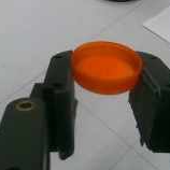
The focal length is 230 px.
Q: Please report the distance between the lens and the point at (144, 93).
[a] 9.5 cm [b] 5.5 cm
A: a
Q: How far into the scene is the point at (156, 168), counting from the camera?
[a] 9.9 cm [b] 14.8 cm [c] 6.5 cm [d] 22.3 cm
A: b
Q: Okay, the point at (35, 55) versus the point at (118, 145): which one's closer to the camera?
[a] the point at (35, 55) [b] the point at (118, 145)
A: b
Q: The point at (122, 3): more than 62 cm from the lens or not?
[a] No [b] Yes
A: a
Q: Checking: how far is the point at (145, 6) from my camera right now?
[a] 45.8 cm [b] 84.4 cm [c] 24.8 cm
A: c
